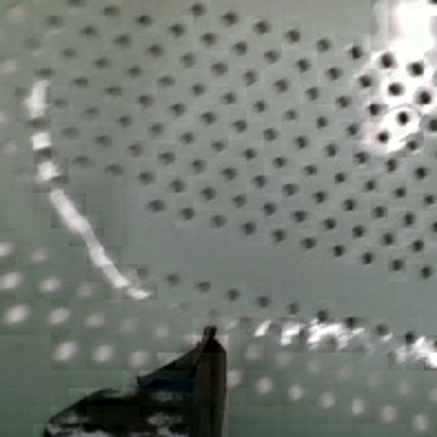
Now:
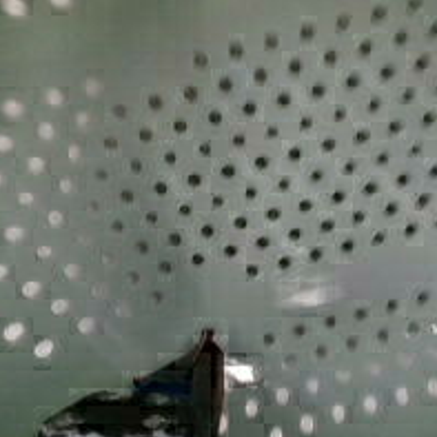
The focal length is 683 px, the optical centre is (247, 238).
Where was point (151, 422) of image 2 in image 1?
on the gripper
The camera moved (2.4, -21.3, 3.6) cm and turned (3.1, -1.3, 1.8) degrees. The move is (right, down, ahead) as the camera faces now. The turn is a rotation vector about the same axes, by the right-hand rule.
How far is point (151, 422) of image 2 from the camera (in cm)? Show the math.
In image 1: it moves with the camera, so can't triangulate
Depth by eye ≈ 11.3 cm
